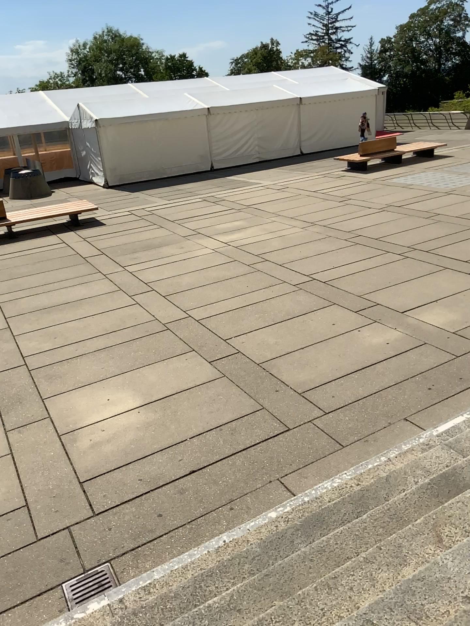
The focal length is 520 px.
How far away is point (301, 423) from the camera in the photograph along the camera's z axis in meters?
4.57

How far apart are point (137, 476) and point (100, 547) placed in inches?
26.6

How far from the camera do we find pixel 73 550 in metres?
3.41

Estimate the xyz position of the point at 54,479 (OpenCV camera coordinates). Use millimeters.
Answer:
(-1408, 1355, 4059)

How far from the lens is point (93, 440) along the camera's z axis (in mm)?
4496

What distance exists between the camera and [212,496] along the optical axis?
3797 mm

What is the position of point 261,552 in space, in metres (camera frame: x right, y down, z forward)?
(0.16, 1.42, 2.98)

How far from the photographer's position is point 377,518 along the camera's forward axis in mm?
2926

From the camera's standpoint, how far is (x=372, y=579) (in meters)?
2.38

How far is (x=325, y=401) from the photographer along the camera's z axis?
484 cm

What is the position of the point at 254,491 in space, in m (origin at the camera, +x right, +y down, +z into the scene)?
(0.15, 1.37, 3.82)

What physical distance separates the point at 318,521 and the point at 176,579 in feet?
2.99

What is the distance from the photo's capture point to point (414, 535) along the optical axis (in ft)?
8.59

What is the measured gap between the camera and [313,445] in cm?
429

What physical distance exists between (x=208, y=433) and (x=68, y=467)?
1174mm
